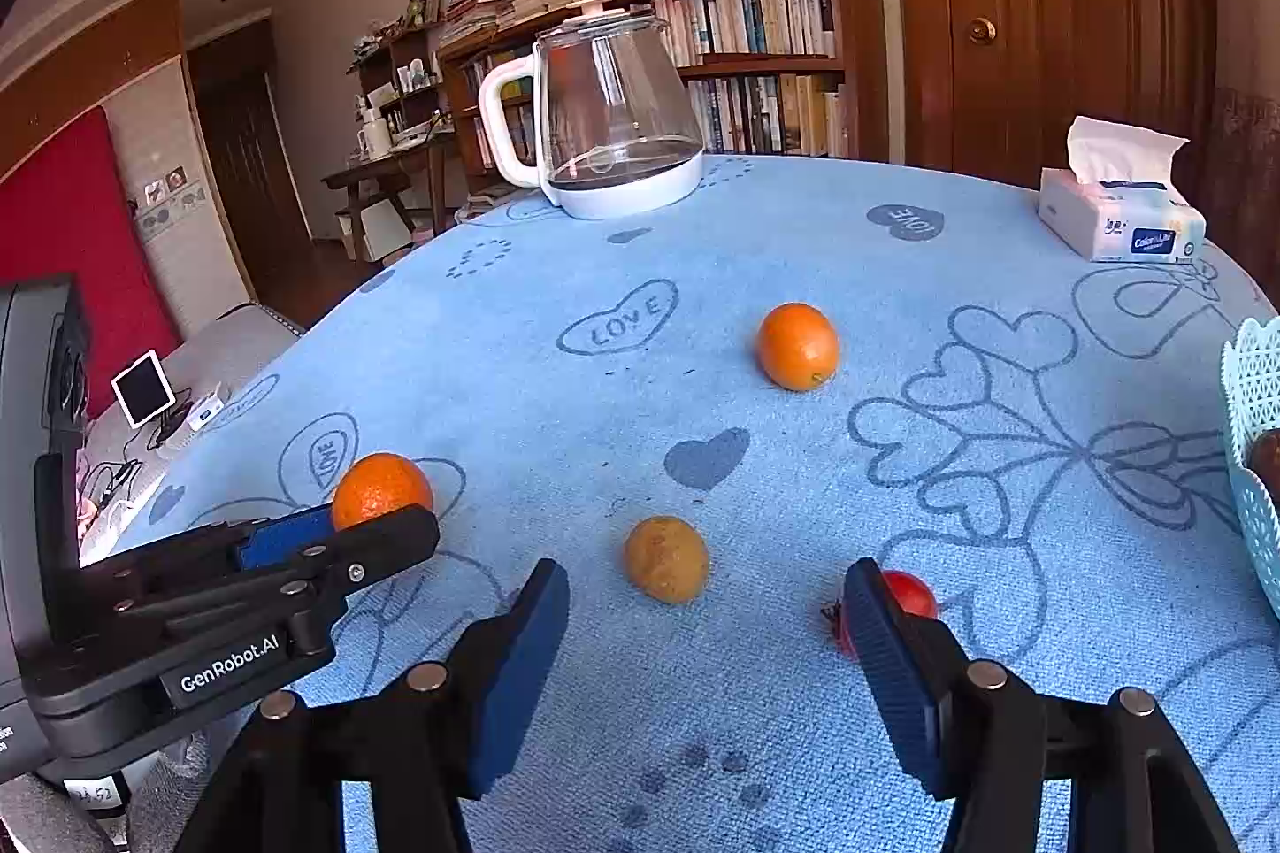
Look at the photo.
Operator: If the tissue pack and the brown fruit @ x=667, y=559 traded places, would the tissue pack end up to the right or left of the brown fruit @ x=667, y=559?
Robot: Left
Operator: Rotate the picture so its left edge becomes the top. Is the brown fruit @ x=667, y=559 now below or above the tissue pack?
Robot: Above
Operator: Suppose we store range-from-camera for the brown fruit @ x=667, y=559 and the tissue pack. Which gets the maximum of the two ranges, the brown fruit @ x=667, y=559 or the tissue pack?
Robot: The tissue pack
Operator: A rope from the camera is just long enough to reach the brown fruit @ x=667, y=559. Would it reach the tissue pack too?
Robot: No
